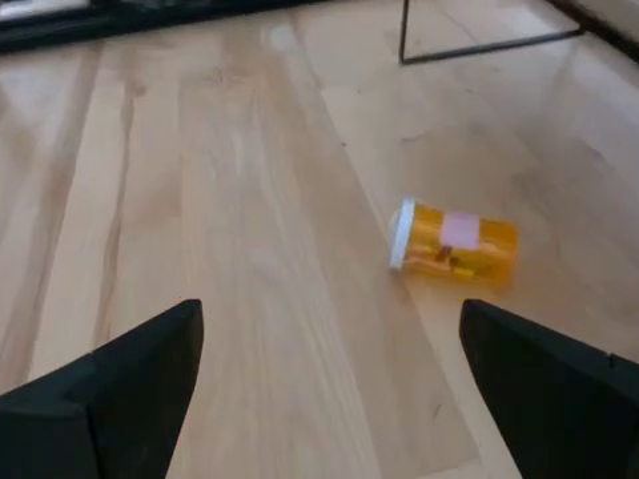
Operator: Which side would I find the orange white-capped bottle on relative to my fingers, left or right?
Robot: That's right.
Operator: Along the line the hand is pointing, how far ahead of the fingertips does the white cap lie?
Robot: Close to 149 mm.
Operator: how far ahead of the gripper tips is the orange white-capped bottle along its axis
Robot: Still 136 mm.
